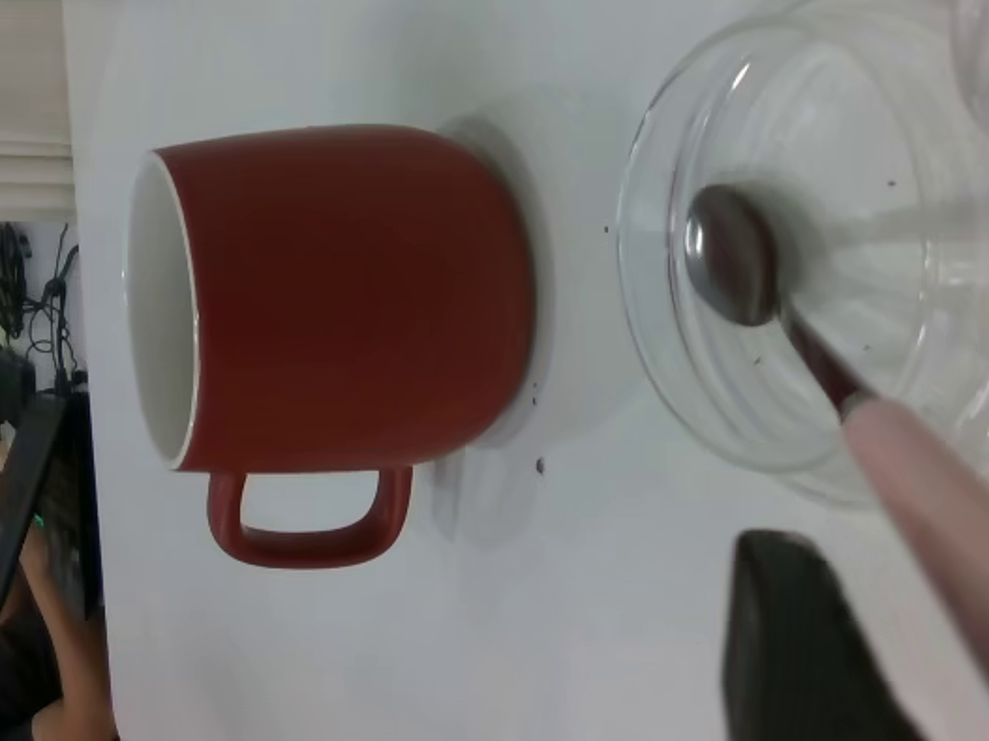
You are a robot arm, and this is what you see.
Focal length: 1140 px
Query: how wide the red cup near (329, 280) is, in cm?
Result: About 11.0 cm
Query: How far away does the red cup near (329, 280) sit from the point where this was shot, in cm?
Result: About 26.3 cm
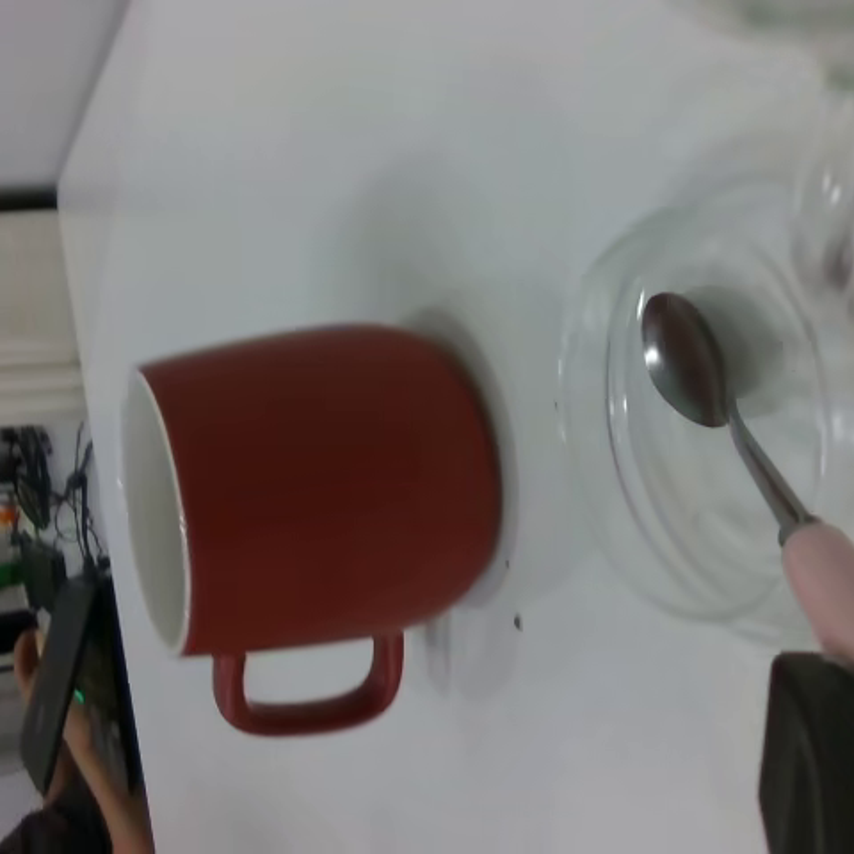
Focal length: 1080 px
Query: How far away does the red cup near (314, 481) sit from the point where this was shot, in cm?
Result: About 27.1 cm
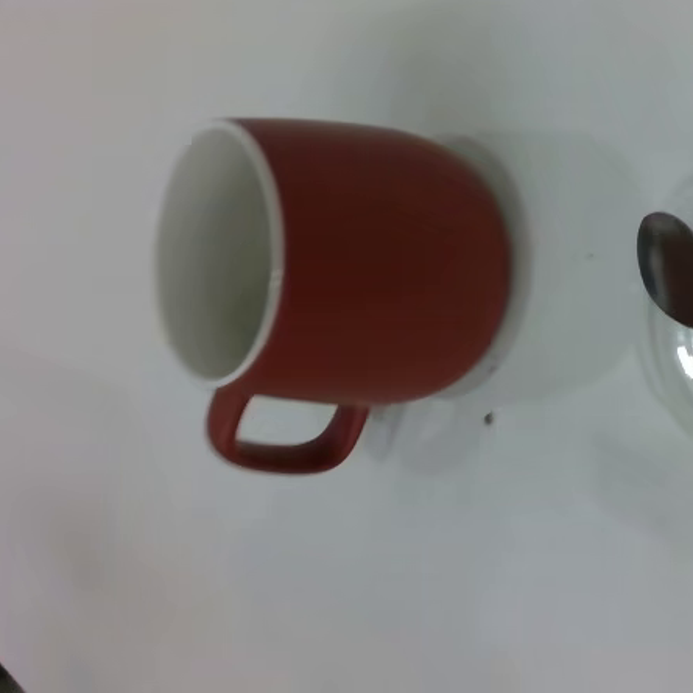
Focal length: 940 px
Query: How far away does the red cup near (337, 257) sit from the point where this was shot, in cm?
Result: About 26.2 cm
